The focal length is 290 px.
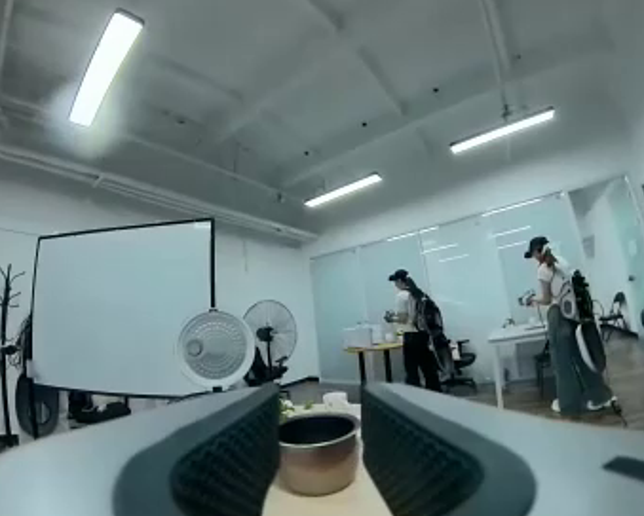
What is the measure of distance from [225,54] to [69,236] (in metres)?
2.307

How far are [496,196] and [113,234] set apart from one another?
4393 mm

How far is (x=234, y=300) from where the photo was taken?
422.5 cm

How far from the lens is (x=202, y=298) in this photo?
1.314 meters

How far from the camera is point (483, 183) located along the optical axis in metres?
3.810

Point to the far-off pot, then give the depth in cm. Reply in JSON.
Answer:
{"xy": [318, 454], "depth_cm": 55.2}

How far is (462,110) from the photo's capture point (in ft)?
11.132

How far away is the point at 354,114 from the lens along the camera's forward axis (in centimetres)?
361.3

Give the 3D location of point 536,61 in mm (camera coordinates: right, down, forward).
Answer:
(2558, -2300, 2500)

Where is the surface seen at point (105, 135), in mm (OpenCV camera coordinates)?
(-2676, -1497, 2851)

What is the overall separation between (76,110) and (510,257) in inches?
196.93

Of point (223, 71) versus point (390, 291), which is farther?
point (390, 291)

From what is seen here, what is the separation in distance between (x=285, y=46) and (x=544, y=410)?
4338mm

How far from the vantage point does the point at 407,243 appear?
4.456 meters

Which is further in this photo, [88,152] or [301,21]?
[88,152]

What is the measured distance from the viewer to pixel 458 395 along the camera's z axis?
3137 mm

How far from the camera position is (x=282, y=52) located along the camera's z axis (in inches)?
99.55

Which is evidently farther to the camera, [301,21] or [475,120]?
[475,120]
